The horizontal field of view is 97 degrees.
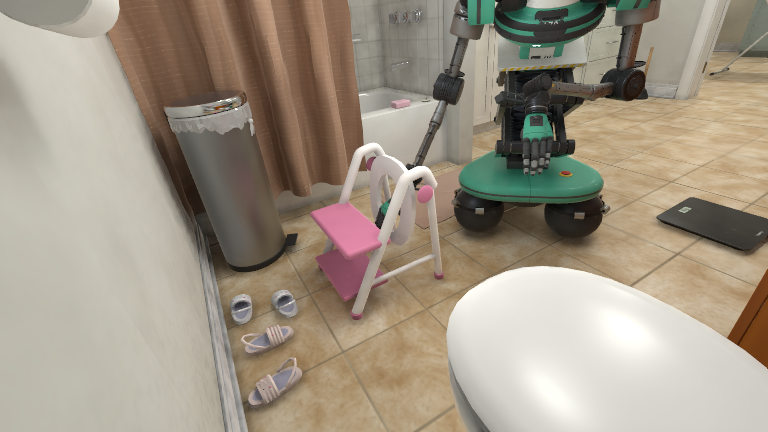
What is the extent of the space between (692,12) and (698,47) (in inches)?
11.03

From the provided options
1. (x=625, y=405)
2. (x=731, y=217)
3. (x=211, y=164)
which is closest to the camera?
(x=625, y=405)

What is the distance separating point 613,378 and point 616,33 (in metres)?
3.654

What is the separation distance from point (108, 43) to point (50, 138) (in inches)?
35.99

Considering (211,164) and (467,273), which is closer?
(211,164)

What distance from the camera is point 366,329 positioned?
1.091 metres

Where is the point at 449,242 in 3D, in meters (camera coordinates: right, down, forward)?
(0.280, 0.113, 1.462)

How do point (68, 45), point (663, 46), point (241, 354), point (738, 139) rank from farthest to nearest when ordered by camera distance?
point (663, 46) → point (738, 139) → point (241, 354) → point (68, 45)

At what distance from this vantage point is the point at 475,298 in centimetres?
55.4

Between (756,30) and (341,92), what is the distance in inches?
222.96

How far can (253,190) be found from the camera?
1297mm

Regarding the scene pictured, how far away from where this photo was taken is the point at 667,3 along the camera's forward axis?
113.17 inches

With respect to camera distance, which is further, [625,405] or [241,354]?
[241,354]

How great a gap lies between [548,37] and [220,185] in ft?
3.873

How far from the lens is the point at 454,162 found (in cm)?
221.0

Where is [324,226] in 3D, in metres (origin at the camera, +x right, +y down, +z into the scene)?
(-0.201, 0.036, 1.159)

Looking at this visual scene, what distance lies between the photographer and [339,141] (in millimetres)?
1634

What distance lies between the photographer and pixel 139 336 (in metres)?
0.459

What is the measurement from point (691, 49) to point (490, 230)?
2840 millimetres

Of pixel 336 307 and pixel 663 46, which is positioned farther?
pixel 663 46

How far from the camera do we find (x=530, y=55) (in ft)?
3.905

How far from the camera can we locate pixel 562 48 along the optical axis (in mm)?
1153

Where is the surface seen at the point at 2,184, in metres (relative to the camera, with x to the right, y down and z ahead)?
(-0.319, -0.026, 0.286)
